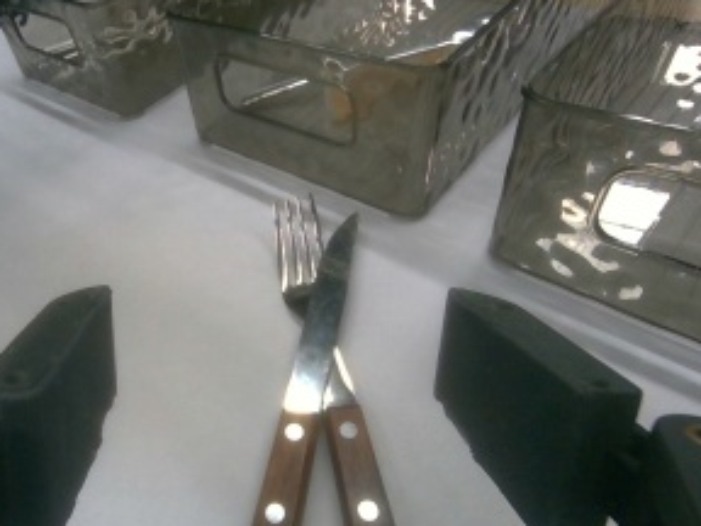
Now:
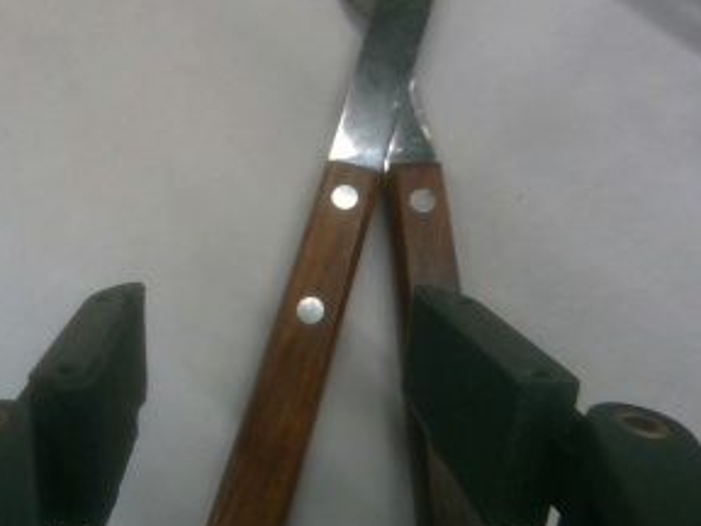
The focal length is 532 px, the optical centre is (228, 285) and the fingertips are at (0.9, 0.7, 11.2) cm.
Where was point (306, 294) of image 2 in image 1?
[271, 501]
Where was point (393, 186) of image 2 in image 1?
[329, 422]
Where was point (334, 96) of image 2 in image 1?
[287, 368]
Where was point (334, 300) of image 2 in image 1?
[292, 504]
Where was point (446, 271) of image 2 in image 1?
[371, 478]
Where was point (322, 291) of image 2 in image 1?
[282, 498]
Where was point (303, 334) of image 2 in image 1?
out of view
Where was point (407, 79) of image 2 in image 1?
[332, 353]
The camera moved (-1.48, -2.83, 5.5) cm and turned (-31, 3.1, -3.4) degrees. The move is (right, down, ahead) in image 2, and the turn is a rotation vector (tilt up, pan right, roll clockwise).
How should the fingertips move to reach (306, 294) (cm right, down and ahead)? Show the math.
In image 1: (271, 501)
Lens distortion: small
With the camera's turn undone = (271, 501) rotated by (31, -3.1, 3.4) degrees = (236, 203)
Shift in y = 203 − 294 = -91 px
Pixels from centre = 203 − 285 = -82 px
Depth = (focal length × move down − pixels from centre × move ahead) / shift = (532 × (-2.83) − (-82) × 5.5) / (-91) = (-1505.56 − (-451)) / (-91) = -1054.56 / (-91) = 11.6 cm
Right of the camera = (x − centre x) × depth / focal length = (306 − 228) × 11.6 / 532 = 1.7 cm
Down from the camera = (y − centre y) × depth / focal length = (294 − 285) × 11.6 / 532 = 0.2 cm
From the fingertips = (right, down, depth) − fingertips = (1.7, 0.2, 11.6) − (0.9, 0.7, 11.2) = (0.8, -0.5, 0.4) cm
Between the fingers? yes
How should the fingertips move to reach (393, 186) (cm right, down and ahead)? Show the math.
In image 1: (329, 422)
Lens distortion: small
With the camera's turn undone = (329, 422) rotated by (31, -3.1, 3.4) degrees = (300, 132)
Shift in x = 300 − 393 = -93 px
Pixels from centre = 300 − 228 = 72 px
Depth = (focal length × move right − pixels from centre × move ahead) / shift = (532 × (-1.48) − 72 × 5.5) / (-93) = (-787.36 − 396) / (-93) = -1183.36 / (-93) = 12.7 cm
Right of the camera = (x − centre x) × depth / focal length = (393 − 228) × 12.7 / 532 = 3.9 cm
Down from the camera = (y − centre y) × depth / focal length = (186 − 285) × 12.7 / 532 = -2.4 cm
From the fingertips = (right, down, depth) − fingertips = (3.9, -2.4, 12.7) − (0.9, 0.7, 11.2) = (3.0, -3.1, 1.5) cm
Between the fingers? no
